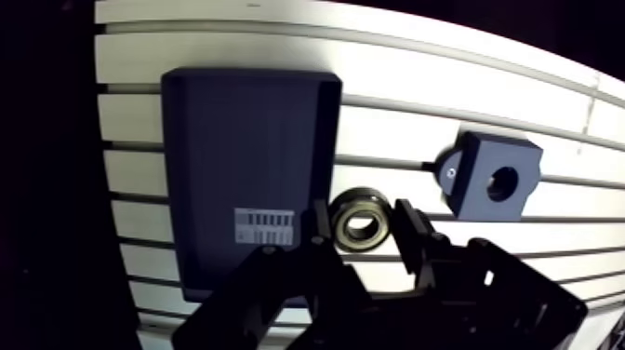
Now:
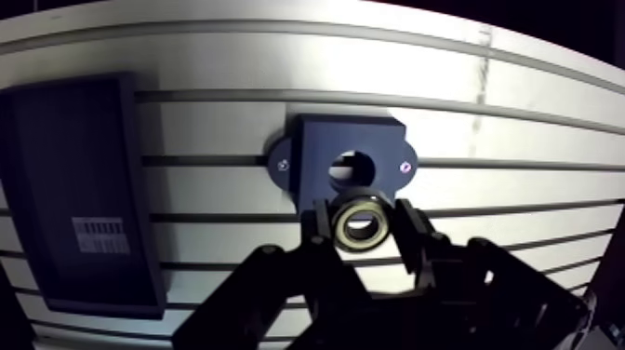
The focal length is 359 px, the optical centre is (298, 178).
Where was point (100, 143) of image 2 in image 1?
[288, 138]
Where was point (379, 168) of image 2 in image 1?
[520, 181]
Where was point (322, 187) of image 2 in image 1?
[480, 193]
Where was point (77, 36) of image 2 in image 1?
[271, 28]
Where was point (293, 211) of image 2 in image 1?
[448, 212]
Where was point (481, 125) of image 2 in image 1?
[582, 150]
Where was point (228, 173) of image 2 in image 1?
[402, 176]
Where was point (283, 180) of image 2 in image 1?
[447, 185]
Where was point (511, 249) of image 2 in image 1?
[583, 254]
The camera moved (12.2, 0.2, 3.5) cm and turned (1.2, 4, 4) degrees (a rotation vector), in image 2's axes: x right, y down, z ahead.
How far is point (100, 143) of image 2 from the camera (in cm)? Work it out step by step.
Same point in image 1: (288, 138)
Lens distortion: too large to triangulate
Depth ≈ 24.1 cm
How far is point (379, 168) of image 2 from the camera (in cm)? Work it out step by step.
Same point in image 1: (520, 181)
Lens distortion: too large to triangulate
Depth ≈ 25.5 cm
